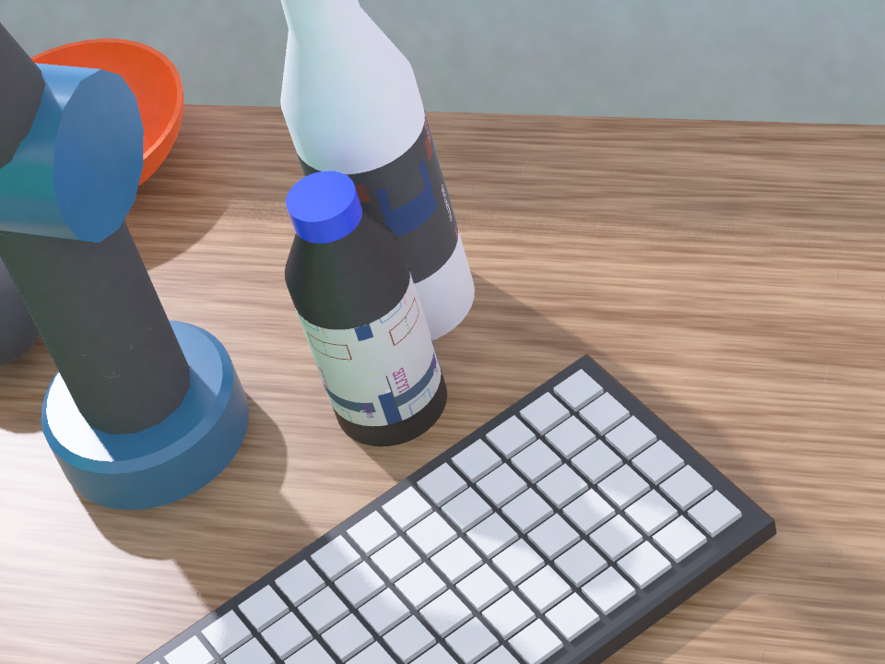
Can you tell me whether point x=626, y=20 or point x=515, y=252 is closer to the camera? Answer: Looks like point x=515, y=252.
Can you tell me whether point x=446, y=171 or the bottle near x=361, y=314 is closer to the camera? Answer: Looks like the bottle near x=361, y=314.
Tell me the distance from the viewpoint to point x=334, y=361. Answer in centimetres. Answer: Around 97.7 centimetres.
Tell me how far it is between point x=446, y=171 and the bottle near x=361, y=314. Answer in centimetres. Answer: The distance is about 19.6 centimetres.
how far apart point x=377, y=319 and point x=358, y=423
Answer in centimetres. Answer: Around 7.0 centimetres, point to point.
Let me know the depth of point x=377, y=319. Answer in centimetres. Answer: Depth: 95.6 centimetres.
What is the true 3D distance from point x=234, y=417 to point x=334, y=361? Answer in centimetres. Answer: Roughly 6.9 centimetres in a straight line.
